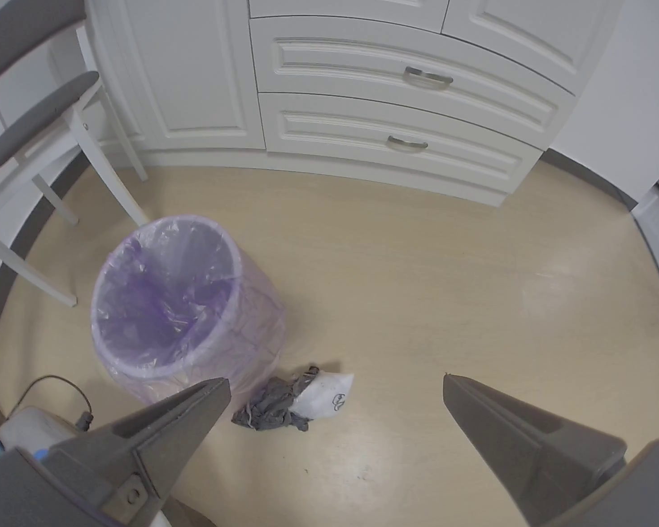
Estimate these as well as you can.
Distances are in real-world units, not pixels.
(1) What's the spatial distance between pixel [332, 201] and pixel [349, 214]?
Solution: About 0.067 m
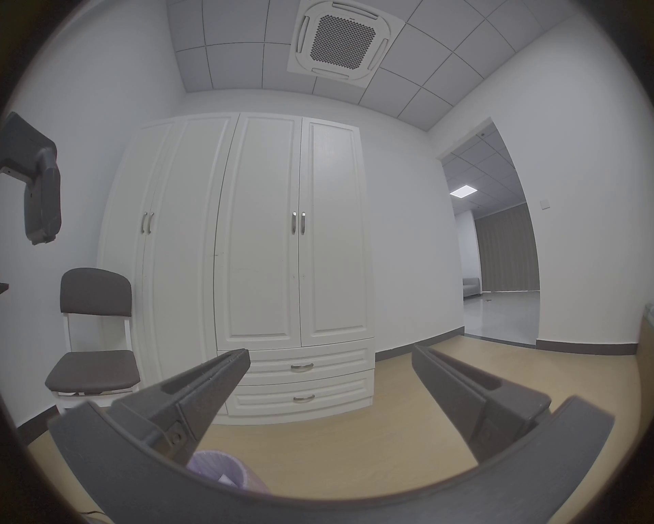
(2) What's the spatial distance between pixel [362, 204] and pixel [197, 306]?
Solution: About 0.993 m
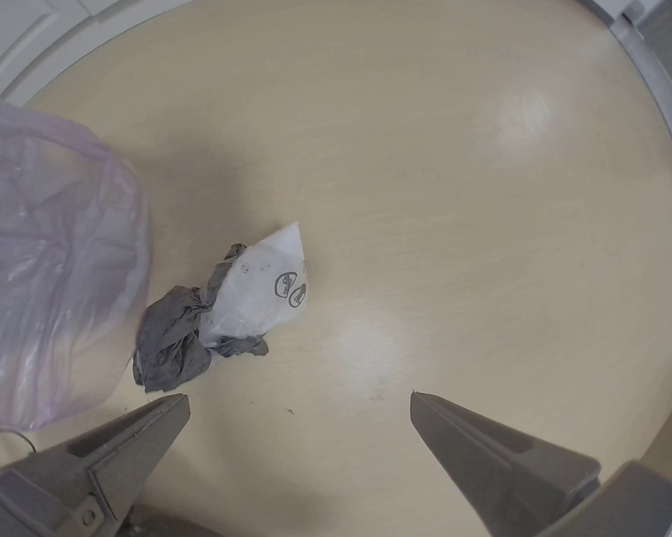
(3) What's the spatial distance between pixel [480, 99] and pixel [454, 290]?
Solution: About 0.301 m
